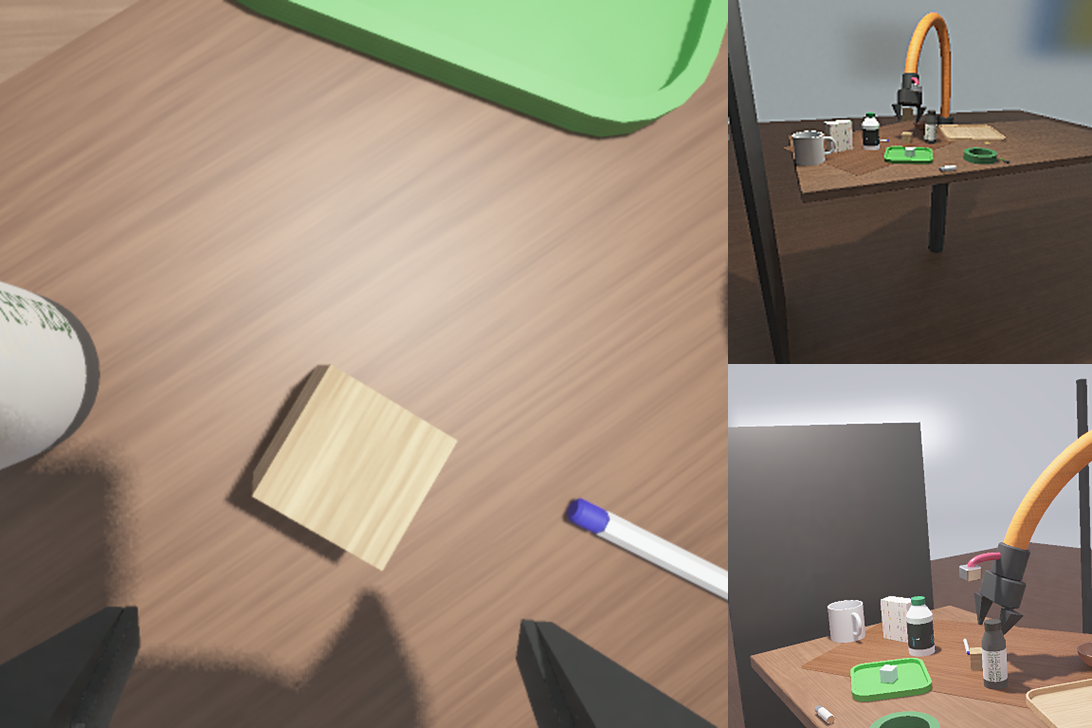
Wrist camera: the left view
What's the as-the-crow-flies distance from the pencil at x=693, y=569 to the cube at x=351, y=464? Measure in cm. No need to be exact. Answer in a sentence. Answer: distance from the pencil at x=693, y=569 to the cube at x=351, y=464 is roughly 11 centimeters
Tell me how far into the scene the spot at pixel x=590, y=572 sits, measured from the camera. Measure in cm. No need to be exact. Answer in a sentence. Answer: The photo places the spot at pixel x=590, y=572 at a depth of 20 centimeters.
For this image, determine the depth of the spot at pixel x=149, y=451. Measure in cm. No need to be exact. Answer in a sentence. Answer: The depth at the spot at pixel x=149, y=451 is 18 centimeters.
What depth does the camera see the pencil at x=693, y=569 at? Measure in cm. No need to be exact. Tell me briefly. Answer: The pencil at x=693, y=569 is at a depth of 19 centimeters.
I'd like the distance from the camera to the cube at x=351, y=464. Measure in cm. No need to be exact. Answer in a sentence. Answer: Looking through the camera, the cube at x=351, y=464 is about 15 centimeters away.
What distance separates the spot at pixel x=622, y=308 from the camera? Measure in cm. No need to be exact. Answer in a sentence. Answer: The spot at pixel x=622, y=308 lies at roughly 20 centimeters from the camera.
which of the spot at pixel x=469, y=427 and the spot at pixel x=90, y=363 does the camera see from farther away
Answer in a sentence. Answer: Between the spot at pixel x=469, y=427 and the spot at pixel x=90, y=363, the one lying at greater depth is the spot at pixel x=469, y=427.
